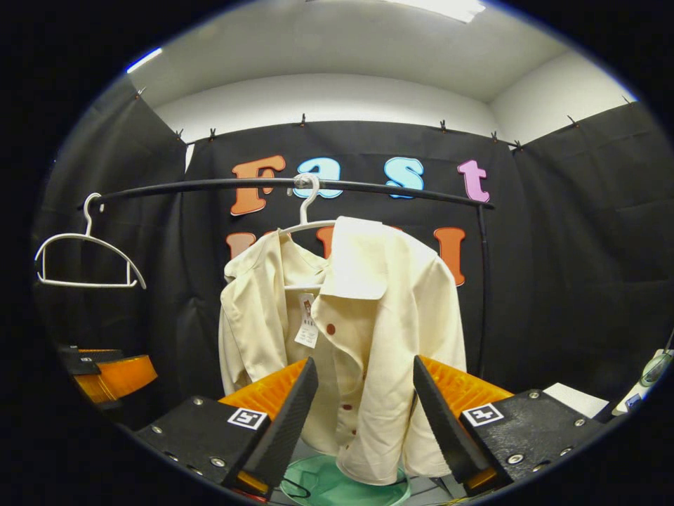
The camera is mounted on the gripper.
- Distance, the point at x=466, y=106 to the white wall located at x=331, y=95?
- roughly 136 centimetres
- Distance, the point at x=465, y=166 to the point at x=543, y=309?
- roughly 106 centimetres
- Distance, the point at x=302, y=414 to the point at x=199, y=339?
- roughly 110 centimetres
